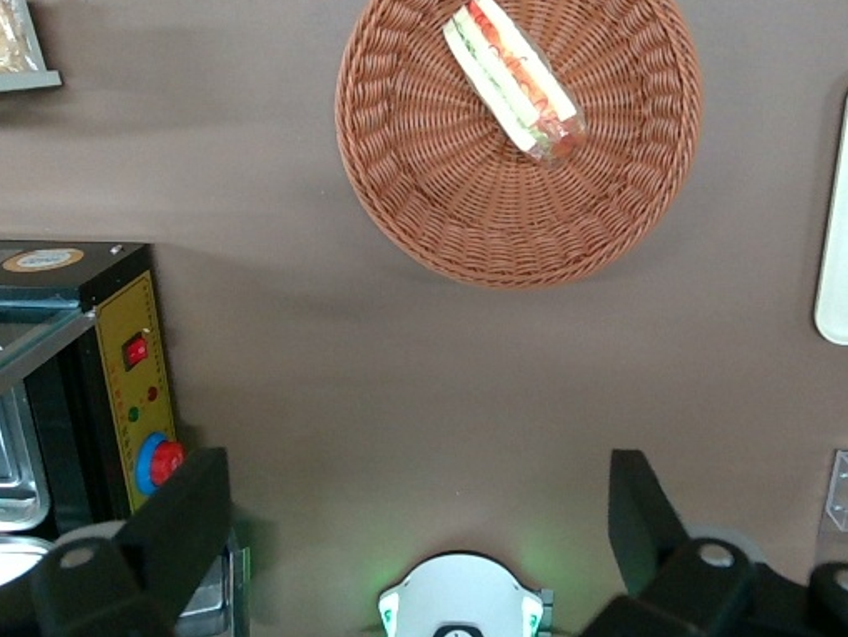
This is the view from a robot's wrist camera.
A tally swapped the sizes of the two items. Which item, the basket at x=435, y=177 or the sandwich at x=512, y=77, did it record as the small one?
the basket
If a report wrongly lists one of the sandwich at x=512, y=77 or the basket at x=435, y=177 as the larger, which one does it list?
the sandwich
